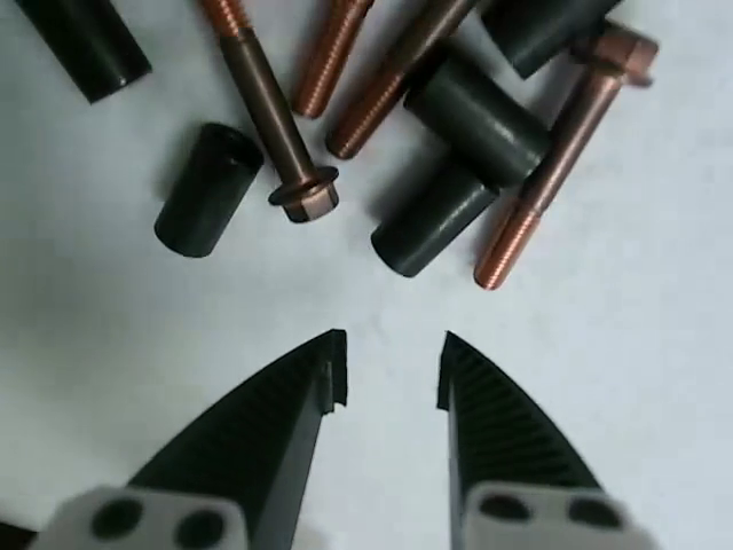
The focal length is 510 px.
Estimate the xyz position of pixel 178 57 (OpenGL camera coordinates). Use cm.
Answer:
(-5.1, 5.6, -13.3)

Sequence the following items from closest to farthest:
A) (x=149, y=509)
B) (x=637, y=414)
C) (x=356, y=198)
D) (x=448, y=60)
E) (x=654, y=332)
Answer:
(x=149, y=509), (x=448, y=60), (x=356, y=198), (x=654, y=332), (x=637, y=414)

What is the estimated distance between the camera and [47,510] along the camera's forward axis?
0.801ft

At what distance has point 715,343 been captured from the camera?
6.87 inches

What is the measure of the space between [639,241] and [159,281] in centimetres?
15.2

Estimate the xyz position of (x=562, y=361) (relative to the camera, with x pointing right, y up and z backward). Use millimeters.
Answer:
(65, -30, -182)

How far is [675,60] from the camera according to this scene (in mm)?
128

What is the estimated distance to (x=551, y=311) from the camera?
0.171 meters

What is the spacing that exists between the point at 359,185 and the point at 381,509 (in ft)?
0.510

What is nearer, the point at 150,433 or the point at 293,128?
the point at 293,128

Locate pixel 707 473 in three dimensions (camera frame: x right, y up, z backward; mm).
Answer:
(134, -81, -210)

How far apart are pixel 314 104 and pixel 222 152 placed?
2.6 cm

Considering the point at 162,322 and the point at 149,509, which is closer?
the point at 149,509

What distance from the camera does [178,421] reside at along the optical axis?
20.8cm

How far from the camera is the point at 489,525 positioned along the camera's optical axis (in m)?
0.071

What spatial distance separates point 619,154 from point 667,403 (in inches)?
4.03

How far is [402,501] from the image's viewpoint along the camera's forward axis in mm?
229

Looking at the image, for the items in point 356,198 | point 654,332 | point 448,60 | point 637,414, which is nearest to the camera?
point 448,60

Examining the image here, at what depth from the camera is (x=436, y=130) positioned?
0.405 ft

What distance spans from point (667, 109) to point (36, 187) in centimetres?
17.9

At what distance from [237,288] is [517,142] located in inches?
3.95

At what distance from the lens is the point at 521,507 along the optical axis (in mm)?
76
